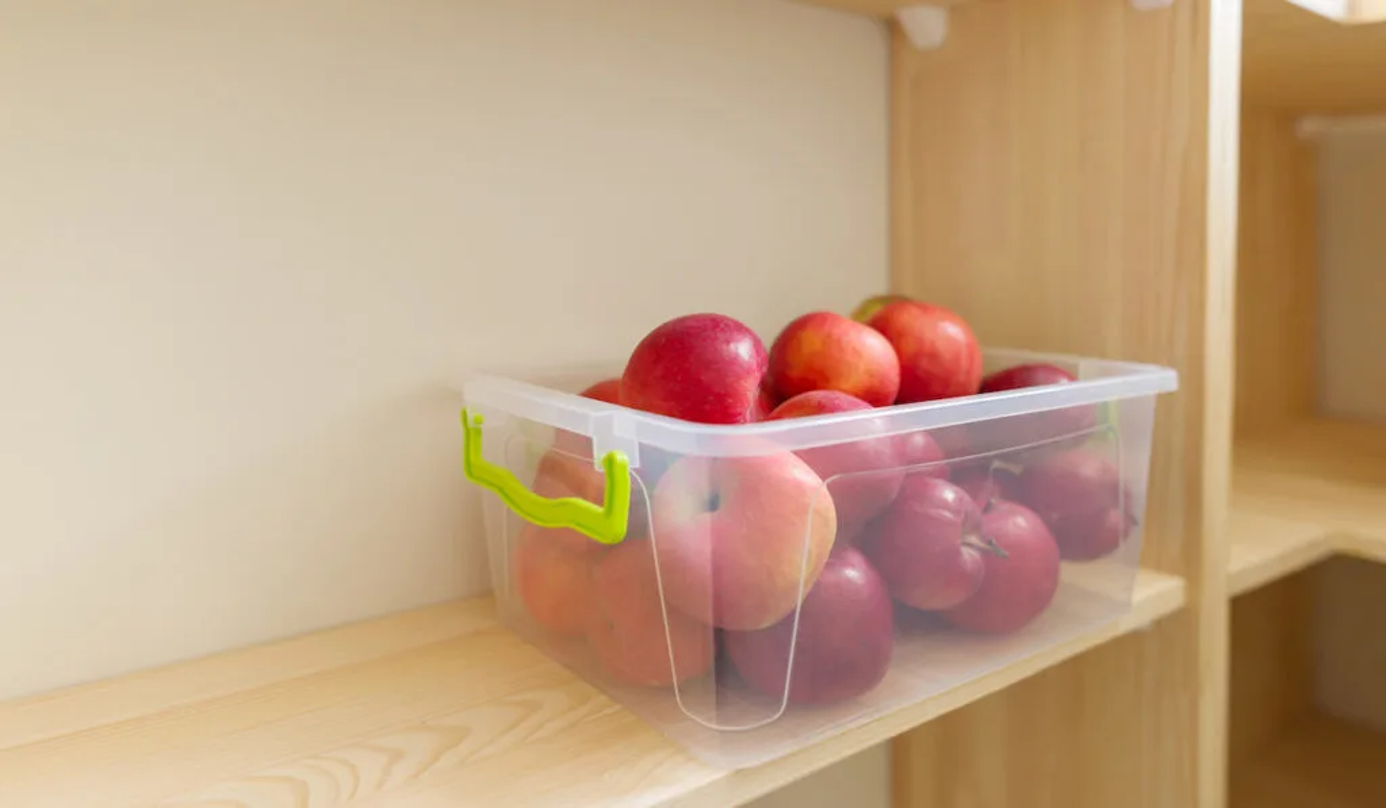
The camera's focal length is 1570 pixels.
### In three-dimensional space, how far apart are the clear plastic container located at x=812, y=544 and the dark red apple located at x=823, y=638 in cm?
4

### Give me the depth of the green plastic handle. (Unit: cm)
73

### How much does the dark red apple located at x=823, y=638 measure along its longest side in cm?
7

